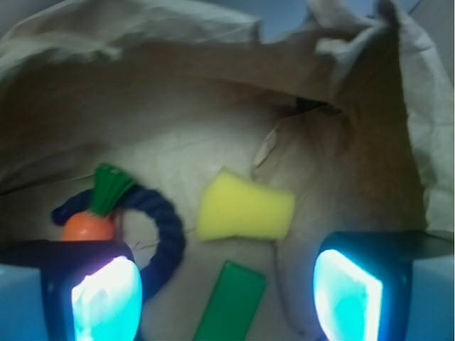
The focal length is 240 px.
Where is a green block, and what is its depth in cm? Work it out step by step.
Position in the image: (231, 308)
Edge pixels: (209, 299), (253, 317)
Span in pixels = √((253 − 209)² + (317 − 299)²) = 48 px
Actual span ≈ 3.0 cm
Depth = focal length × actual span ÷ span in pixels = 240 × 3.0 ÷ 48 = 15.0 cm
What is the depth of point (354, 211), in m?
0.160
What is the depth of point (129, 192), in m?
0.151
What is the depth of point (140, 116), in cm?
16.0
